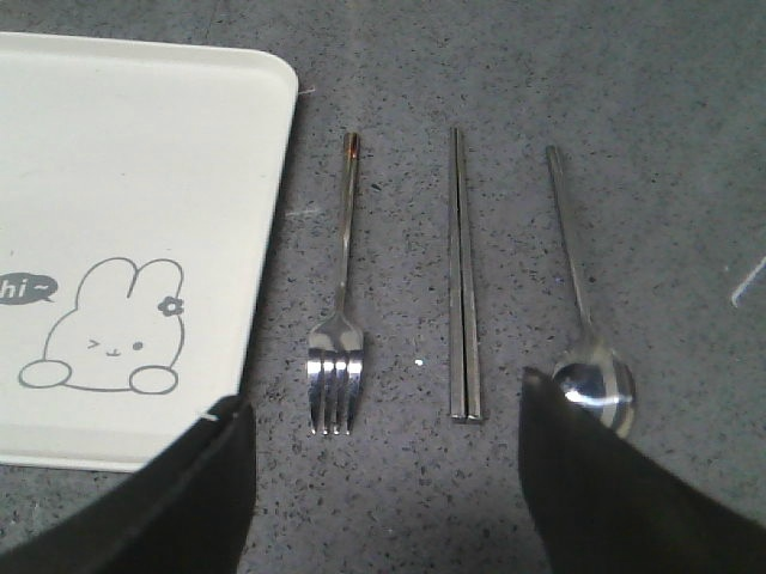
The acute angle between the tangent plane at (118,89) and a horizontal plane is 1°.
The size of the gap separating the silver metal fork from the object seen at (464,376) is 4 centimeters.
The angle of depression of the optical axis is 56°.
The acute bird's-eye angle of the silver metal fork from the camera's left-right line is 89°.
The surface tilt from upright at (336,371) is 81°.
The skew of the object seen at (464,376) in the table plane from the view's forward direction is 0°.
